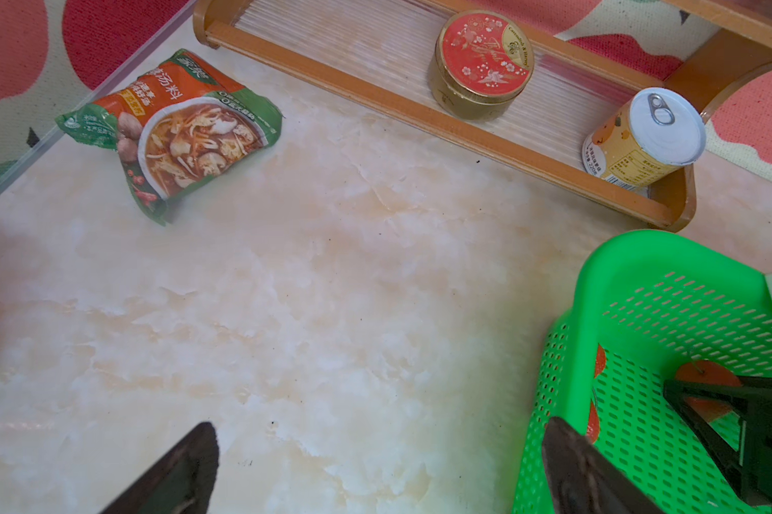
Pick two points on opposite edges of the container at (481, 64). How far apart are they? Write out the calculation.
True size ≈ 9.4 cm
Edges: (435, 51), (527, 82)
Apparent size = √((527 − 435)² + (82 − 51)²) = 97 px
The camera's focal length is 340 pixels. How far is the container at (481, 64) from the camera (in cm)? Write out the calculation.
Depth = focal length × true size / apparent size = 340 × 9.4 / 97 = 32.9 cm
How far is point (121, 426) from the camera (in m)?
0.222
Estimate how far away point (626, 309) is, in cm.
24.2
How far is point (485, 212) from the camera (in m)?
0.324
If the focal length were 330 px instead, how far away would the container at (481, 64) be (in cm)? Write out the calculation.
Depth = focal length × true size / apparent size = 330 × 9.4 / 97 = 32.0 cm
